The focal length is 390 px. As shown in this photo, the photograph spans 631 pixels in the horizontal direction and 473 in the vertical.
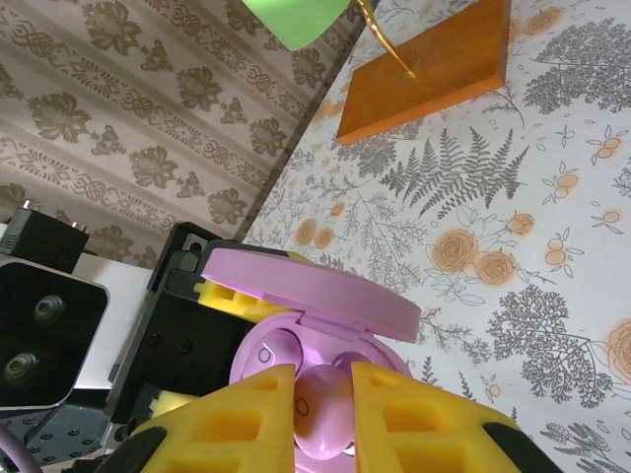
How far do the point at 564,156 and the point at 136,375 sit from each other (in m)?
0.321

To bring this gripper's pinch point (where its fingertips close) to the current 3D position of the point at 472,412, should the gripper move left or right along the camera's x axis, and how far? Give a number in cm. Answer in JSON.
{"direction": "right", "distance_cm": 2.6}

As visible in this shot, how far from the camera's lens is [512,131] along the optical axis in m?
0.339

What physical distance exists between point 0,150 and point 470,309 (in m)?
0.594

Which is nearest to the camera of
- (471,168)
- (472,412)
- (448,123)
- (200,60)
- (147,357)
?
(472,412)

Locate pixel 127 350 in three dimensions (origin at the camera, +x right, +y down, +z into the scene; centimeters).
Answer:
(-7.8, 4.7, 15.7)

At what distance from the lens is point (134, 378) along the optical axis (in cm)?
14.2

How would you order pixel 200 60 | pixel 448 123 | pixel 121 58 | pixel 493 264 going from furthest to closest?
pixel 200 60
pixel 121 58
pixel 448 123
pixel 493 264

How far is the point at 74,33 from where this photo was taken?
0.501 metres

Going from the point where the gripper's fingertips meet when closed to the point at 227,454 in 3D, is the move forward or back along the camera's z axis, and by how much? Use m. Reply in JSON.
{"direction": "back", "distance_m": 0.035}

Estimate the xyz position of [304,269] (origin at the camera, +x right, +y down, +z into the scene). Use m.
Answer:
(-0.003, 0.007, 0.081)

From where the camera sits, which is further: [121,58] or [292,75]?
[292,75]

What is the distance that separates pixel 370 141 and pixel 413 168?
9.5 centimetres

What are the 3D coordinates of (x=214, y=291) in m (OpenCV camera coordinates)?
(-0.038, 0.020, 0.140)

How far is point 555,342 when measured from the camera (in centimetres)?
24.9

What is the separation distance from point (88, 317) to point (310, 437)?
0.299 ft

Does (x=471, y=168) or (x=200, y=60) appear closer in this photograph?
(x=471, y=168)

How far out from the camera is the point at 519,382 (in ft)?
0.834

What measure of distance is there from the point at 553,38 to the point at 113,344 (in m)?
0.418

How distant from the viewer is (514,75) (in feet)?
1.187

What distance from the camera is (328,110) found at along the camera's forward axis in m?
0.592

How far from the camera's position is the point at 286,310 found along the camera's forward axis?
0.128 m

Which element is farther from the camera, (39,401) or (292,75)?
(292,75)

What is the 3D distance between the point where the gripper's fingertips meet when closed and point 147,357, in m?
0.086

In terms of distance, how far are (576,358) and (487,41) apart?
0.308 meters

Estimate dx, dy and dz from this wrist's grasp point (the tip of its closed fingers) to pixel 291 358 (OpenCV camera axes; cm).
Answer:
(-0.9, -0.1, 1.6)

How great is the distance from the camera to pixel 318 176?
21.08 inches
